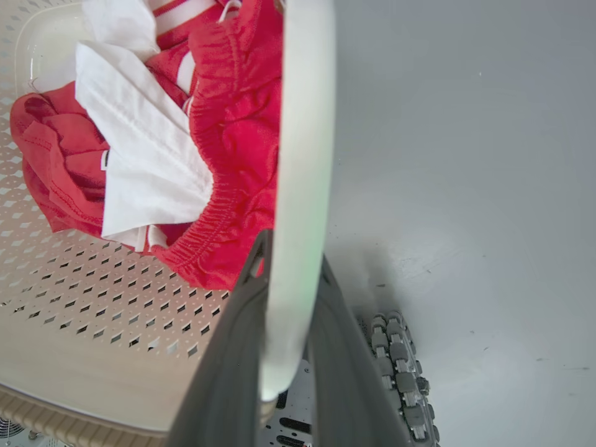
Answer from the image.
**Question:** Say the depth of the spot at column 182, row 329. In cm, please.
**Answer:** 19.5 cm

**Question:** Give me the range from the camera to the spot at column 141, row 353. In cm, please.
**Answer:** 17.8 cm

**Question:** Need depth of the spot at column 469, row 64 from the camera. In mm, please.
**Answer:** 279 mm

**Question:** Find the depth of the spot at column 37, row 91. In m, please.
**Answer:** 0.253 m

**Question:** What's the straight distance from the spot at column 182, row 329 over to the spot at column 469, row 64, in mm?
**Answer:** 323 mm

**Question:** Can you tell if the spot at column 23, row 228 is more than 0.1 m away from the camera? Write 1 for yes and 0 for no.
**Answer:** 1

